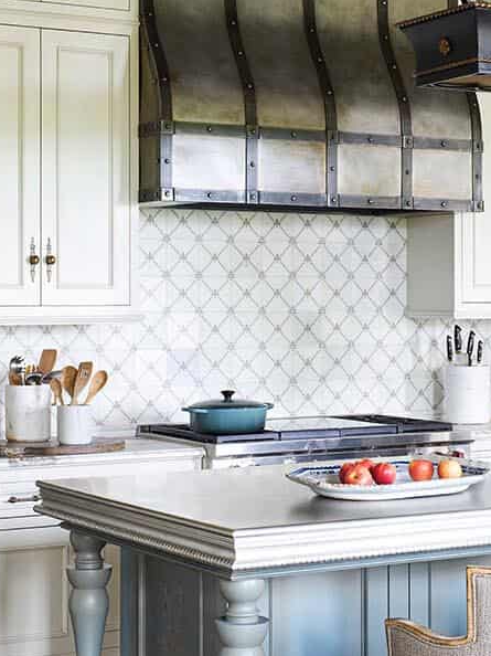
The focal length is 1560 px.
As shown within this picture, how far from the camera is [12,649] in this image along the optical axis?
5.64 meters

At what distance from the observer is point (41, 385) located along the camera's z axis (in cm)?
594

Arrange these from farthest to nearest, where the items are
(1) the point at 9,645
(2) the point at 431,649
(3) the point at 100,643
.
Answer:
(1) the point at 9,645, (3) the point at 100,643, (2) the point at 431,649

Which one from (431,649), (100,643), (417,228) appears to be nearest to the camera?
(431,649)

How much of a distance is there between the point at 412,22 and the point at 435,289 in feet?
8.36

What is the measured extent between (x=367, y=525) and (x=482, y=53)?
1397mm

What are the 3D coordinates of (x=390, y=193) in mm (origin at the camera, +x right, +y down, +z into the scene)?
(590, -548, 6345)

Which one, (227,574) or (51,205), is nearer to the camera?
(227,574)

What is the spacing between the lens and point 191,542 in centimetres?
352

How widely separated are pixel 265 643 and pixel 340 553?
1.82ft

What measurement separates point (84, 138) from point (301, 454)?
146 centimetres

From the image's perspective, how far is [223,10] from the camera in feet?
20.2

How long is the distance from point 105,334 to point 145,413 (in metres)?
0.36

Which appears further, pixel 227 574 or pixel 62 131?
pixel 62 131

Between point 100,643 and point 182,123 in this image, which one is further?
point 182,123

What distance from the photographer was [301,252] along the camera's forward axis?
6744mm

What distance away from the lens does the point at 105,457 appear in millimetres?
5747

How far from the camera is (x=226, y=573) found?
341 centimetres

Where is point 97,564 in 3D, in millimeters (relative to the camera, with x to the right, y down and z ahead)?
(-390, 627, 4211)

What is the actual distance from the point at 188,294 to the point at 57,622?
4.89 ft

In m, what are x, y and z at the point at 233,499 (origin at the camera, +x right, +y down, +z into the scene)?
(-0.03, 0.42, 3.87)

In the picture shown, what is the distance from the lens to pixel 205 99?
5.96 m

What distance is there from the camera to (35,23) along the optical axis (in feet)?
19.1
